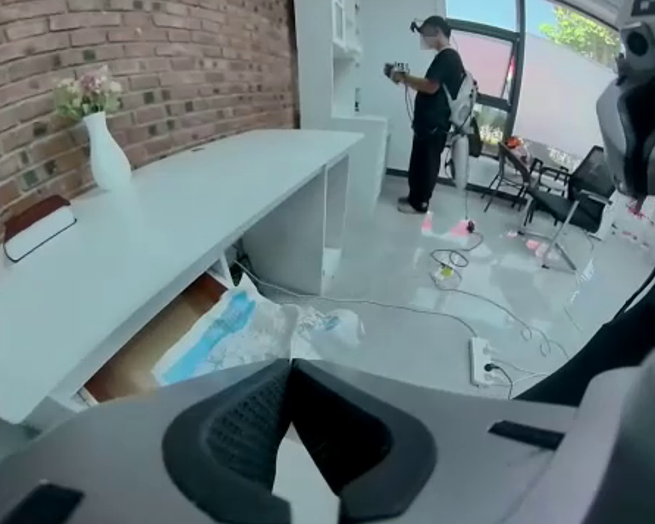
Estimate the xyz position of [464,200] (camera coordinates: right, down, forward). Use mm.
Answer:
(1646, -708, 2440)

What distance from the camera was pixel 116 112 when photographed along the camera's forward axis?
0.447 meters

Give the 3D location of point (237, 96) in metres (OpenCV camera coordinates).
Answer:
(-0.462, -0.908, 0.958)

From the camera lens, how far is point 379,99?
2288 mm

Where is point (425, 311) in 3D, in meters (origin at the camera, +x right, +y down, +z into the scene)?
(0.536, 0.272, 1.184)

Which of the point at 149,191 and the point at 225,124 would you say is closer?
the point at 149,191

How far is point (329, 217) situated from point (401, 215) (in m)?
1.007

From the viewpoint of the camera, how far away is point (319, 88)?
1.375m

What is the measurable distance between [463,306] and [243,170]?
132.5 centimetres

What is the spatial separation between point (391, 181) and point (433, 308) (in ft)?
6.522

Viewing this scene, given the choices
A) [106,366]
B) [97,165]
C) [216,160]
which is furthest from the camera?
[216,160]

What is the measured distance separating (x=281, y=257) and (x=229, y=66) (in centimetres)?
105.8

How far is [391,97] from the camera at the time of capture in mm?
2254

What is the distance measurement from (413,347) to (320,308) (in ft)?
1.622

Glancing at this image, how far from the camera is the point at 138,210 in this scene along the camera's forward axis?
342 millimetres

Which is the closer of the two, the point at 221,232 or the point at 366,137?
the point at 221,232

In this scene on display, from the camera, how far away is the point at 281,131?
1.076 metres

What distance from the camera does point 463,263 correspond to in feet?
4.985

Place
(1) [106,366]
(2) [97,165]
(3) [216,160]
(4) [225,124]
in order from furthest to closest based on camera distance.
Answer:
(4) [225,124] → (3) [216,160] → (2) [97,165] → (1) [106,366]

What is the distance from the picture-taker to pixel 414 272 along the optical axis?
142.1 centimetres

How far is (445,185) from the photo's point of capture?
2.786m

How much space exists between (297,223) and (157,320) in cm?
69.6

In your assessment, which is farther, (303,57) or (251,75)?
(303,57)
